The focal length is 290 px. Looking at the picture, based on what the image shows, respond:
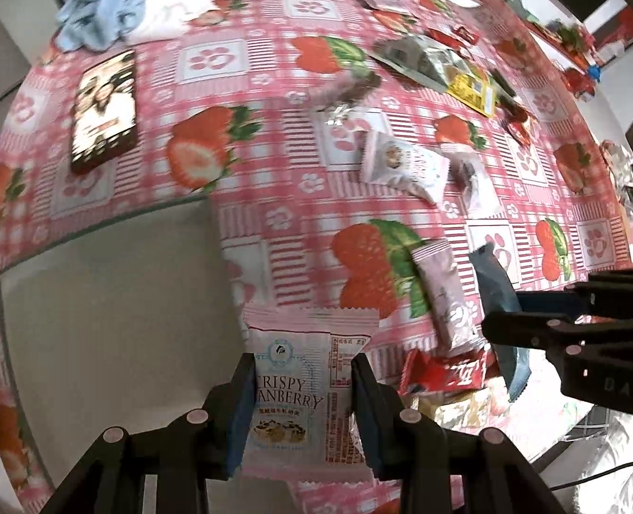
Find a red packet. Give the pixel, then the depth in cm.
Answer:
(446, 370), 19.9 cm

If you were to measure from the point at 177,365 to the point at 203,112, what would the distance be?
0.212 metres

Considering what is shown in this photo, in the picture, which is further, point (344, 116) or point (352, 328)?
point (344, 116)

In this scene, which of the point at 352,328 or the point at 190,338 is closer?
the point at 352,328

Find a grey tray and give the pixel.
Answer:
(112, 325)

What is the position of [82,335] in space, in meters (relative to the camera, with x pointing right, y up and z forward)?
(-0.179, -0.055, 0.162)

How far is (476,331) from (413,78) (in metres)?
0.262

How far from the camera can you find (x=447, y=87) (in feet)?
0.795

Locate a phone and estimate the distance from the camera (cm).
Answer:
[105, 110], 19.8 cm

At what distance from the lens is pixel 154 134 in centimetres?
21.1

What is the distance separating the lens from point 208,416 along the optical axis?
6.9 cm

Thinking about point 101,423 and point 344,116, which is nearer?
point 101,423

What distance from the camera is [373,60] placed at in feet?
0.897

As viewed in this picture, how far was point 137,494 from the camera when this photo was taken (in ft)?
0.147

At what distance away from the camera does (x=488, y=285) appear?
14.2 cm

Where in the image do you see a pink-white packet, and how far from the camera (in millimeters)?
(403,164), 224 millimeters

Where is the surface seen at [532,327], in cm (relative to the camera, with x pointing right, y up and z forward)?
(10.8, -3.1, 11.1)

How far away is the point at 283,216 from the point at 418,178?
115mm

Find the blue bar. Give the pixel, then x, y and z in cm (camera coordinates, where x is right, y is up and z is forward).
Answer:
[500, 298], at (10.3, -2.0, 13.7)

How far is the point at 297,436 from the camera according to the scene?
3.68 inches

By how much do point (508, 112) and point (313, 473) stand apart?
0.466m

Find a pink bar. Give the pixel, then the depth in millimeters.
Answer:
(443, 293), 221 millimeters

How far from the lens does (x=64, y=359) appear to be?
0.500 feet
